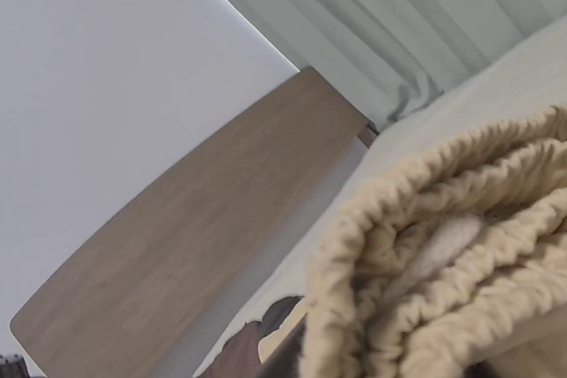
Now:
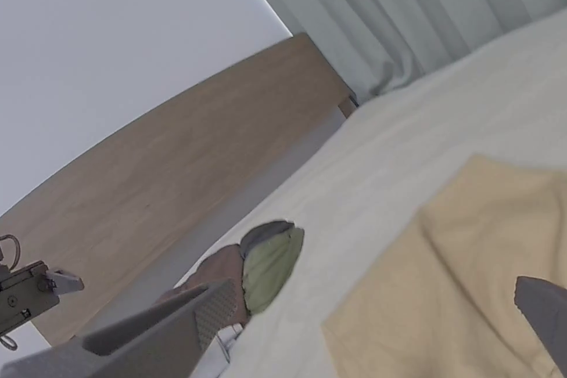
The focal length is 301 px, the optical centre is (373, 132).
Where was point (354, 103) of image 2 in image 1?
[373, 131]
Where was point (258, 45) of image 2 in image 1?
[264, 87]
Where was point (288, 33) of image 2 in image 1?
[294, 69]
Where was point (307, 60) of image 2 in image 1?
[318, 95]
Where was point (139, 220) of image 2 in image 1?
[163, 290]
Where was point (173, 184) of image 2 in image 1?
[193, 249]
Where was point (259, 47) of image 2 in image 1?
[266, 89]
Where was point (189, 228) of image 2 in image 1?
[215, 293]
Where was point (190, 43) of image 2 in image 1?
[194, 97]
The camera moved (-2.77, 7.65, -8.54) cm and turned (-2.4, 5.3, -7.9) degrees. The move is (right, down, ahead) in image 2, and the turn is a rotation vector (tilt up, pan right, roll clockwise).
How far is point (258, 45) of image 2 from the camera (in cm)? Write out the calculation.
Match in image 1: (264, 87)
Lens distortion: too large to triangulate
Depth by eye ~ 130.3 cm
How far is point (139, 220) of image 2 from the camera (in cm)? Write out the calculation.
Match in image 1: (163, 290)
Lens distortion: too large to triangulate
Depth by eye ~ 75.0 cm
